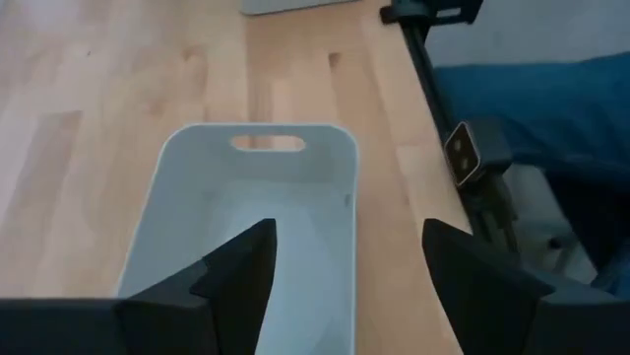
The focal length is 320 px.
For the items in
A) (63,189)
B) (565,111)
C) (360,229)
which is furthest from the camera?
(565,111)

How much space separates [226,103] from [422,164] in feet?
0.691

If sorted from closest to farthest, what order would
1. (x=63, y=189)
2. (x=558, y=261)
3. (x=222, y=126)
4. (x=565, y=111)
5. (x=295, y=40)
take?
(x=222, y=126), (x=63, y=189), (x=295, y=40), (x=565, y=111), (x=558, y=261)

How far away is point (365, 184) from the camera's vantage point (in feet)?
0.944

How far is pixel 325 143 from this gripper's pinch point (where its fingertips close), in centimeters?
13.9

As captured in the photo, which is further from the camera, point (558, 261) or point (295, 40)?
point (558, 261)

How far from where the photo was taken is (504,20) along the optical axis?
1.491 meters

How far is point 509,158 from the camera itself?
23.4 cm

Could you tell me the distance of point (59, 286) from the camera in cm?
26.3

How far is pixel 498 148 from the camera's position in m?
0.237

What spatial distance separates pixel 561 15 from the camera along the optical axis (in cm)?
148.1

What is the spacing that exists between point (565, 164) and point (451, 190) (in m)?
0.351

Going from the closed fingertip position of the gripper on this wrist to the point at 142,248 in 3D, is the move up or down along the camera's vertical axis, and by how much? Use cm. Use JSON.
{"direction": "down", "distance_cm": 2.4}

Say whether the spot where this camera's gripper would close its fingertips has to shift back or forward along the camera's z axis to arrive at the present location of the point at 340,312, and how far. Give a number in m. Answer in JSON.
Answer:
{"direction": "forward", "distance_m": 0.132}

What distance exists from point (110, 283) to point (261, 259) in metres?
0.238

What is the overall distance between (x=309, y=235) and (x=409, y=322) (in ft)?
0.334

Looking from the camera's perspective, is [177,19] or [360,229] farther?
[177,19]

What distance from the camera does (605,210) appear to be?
1.730ft

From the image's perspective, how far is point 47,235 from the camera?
0.934 ft

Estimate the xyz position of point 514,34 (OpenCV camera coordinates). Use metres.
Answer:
(0.902, -0.672, 1.449)

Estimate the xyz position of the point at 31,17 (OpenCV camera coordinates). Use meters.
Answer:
(-0.389, -0.221, 0.430)

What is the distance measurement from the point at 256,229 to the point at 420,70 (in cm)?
31.2

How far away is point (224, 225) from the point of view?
0.913 ft

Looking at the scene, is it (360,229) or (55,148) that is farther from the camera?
(55,148)

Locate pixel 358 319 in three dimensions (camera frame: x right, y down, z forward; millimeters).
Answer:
(31, 104, 239)

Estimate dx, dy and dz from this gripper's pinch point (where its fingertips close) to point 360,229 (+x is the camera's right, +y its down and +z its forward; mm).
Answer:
(26, 22, 160)

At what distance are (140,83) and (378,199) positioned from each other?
0.298m
